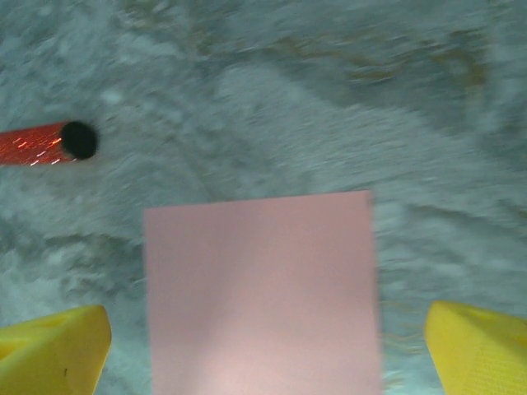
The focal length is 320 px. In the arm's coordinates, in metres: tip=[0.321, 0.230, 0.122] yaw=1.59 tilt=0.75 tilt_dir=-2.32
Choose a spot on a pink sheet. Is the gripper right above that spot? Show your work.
Pink sheet: at (262, 288)
Going straight down, the gripper lands at: (371, 267)
Gap right in the image ~ -0.072 m
Gap up in the image ~ -0.019 m
Image right, in the arm's axes = (cos(yaw), sin(yaw)) = (cos(1.59), sin(1.59)) = (-0.019, 1.000)
Image up, in the arm's axes = (-sin(yaw), cos(yaw)) = (-1.000, -0.019)
Move = gap right * image right + gap up * image up = -0.072 * (-0.019, 1.000) + (-0.019) * (-1.000, -0.019) = (0.020, -0.072) m
Target = tip + move = (0.321, 0.230) + (0.020, -0.072) = (0.341, 0.158) m
Distance to move = sqrt(0.020**2 + (-0.072)**2) = 0.075 m
Lined up (within 0.02 m)? 0.075 >= 0.02, so no
